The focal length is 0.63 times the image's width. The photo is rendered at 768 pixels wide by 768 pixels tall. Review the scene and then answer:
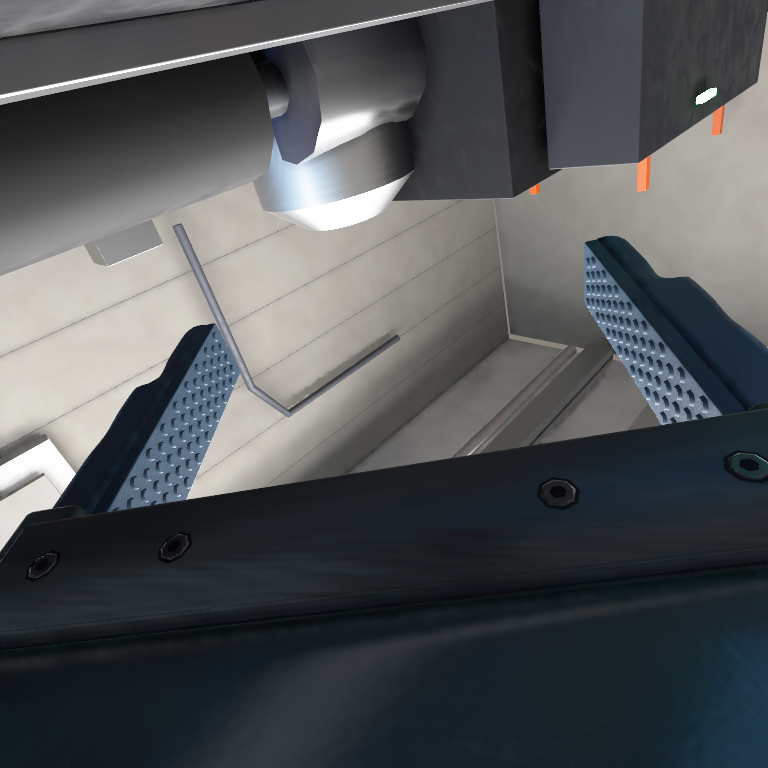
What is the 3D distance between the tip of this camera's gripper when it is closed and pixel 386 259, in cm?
435.8

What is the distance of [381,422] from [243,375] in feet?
5.604

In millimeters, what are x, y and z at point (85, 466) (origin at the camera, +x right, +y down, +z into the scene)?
(-66, 18, 109)

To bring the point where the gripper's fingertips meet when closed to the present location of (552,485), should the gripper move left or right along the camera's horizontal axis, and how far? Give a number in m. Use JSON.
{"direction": "right", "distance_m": 0.017}

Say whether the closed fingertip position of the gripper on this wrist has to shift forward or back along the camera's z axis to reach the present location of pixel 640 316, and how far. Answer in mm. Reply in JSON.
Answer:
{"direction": "back", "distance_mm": 46}

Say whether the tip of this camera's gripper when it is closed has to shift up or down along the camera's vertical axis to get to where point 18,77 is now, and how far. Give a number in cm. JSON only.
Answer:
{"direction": "up", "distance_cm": 13.9}

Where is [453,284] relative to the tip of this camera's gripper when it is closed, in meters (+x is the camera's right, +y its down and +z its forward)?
(0.716, -1.008, 4.944)

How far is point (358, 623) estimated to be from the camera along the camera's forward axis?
0.052 meters

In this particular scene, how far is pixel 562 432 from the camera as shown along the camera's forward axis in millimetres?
4468

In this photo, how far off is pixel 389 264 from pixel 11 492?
3176 millimetres

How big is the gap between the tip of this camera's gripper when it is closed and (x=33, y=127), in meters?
0.421

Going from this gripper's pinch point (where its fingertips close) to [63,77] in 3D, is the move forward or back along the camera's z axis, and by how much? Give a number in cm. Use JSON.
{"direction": "forward", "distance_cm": 12.0}

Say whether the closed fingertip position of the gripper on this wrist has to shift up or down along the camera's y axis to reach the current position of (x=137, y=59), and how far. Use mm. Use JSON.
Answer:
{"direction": "up", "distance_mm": 171}

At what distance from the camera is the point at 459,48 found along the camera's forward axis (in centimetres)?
61.7

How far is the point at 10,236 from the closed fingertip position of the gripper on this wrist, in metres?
0.431

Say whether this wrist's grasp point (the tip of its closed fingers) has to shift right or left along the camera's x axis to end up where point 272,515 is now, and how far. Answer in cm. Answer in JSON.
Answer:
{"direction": "left", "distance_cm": 1.9}

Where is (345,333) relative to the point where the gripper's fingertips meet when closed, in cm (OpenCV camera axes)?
(-33.6, -41.4, 410.0)

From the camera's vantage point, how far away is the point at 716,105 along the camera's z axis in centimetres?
73.4

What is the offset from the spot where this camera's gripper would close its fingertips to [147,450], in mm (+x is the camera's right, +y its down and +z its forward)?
(-57, 37, -40)

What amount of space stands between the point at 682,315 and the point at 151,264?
133.12 inches
